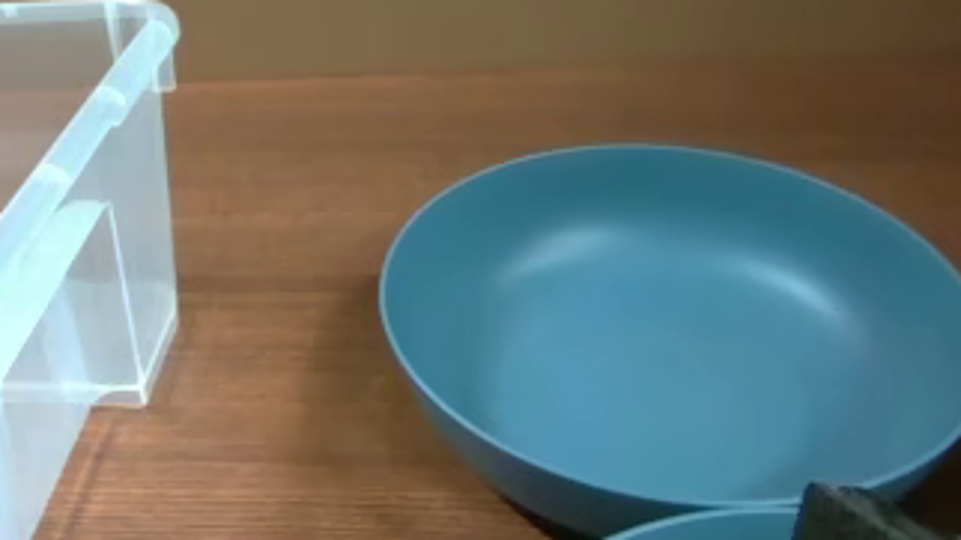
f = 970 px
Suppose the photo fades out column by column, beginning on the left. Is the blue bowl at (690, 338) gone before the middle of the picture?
no
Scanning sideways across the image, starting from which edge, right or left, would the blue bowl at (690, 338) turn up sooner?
right
